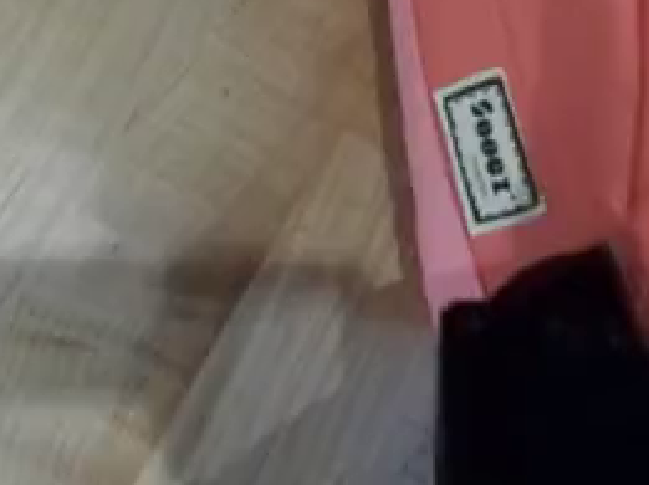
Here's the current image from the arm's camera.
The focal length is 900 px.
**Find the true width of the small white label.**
0.7 inches

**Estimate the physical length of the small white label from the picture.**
1.4 inches

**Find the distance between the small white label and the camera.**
8.5 inches

